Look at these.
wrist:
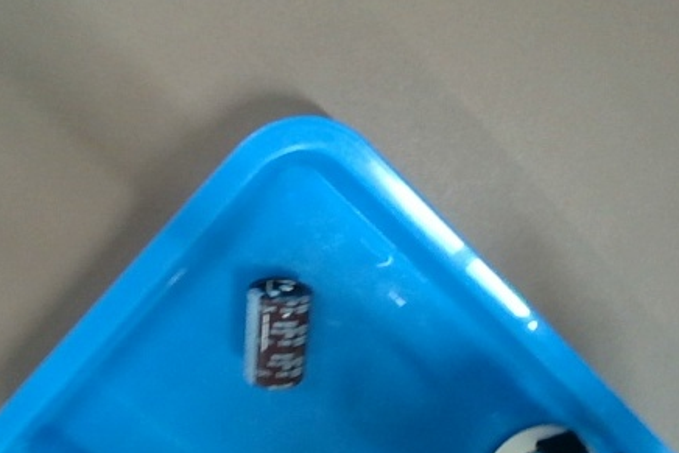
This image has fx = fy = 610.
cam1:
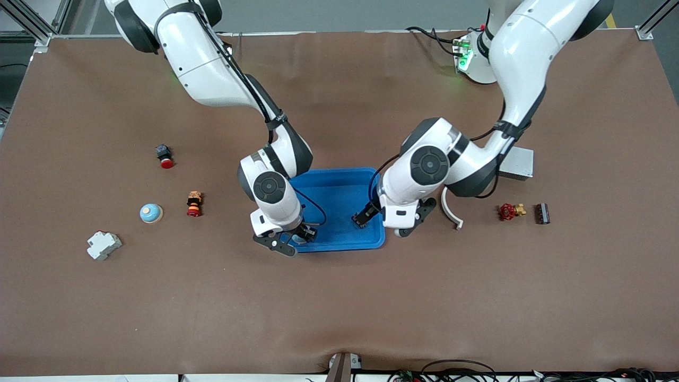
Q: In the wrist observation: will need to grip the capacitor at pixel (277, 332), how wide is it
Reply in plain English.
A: The real-world width of the capacitor at pixel (277, 332) is close to 29 millimetres.
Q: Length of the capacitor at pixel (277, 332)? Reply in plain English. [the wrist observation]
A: The length of the capacitor at pixel (277, 332) is about 52 millimetres.
